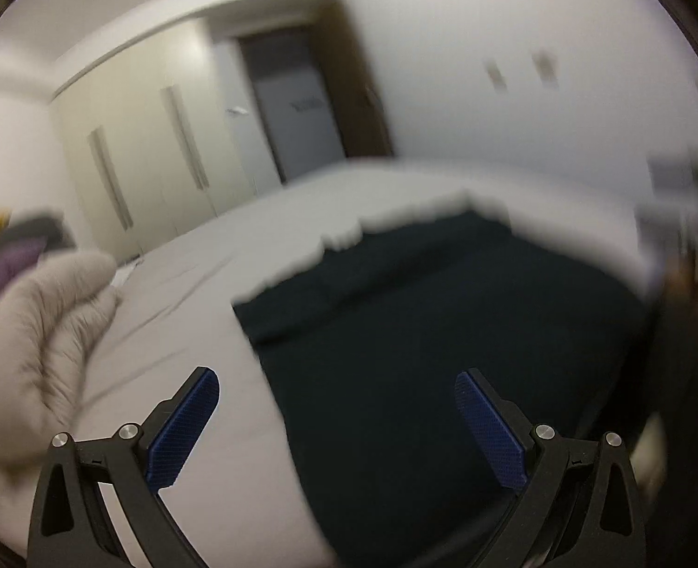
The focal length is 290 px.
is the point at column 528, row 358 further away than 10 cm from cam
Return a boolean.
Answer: true
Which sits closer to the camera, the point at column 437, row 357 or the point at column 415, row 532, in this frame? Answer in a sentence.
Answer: From the camera's viewpoint, the closer of the point at column 437, row 357 and the point at column 415, row 532 is the point at column 415, row 532.
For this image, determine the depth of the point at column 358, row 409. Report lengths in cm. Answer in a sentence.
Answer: The range from the camera to the point at column 358, row 409 is 33.7 cm.
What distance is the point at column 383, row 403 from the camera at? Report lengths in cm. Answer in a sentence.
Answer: The point at column 383, row 403 sits 33.4 cm from the camera.
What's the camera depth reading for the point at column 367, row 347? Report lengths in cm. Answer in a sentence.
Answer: In this image, the depth of the point at column 367, row 347 is roughly 42.6 cm.
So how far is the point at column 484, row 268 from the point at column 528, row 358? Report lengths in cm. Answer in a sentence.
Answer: The Euclidean distance from the point at column 484, row 268 to the point at column 528, row 358 measures 23.0 cm.
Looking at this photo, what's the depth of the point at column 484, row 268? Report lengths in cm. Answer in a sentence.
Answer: The range from the camera to the point at column 484, row 268 is 51.1 cm.
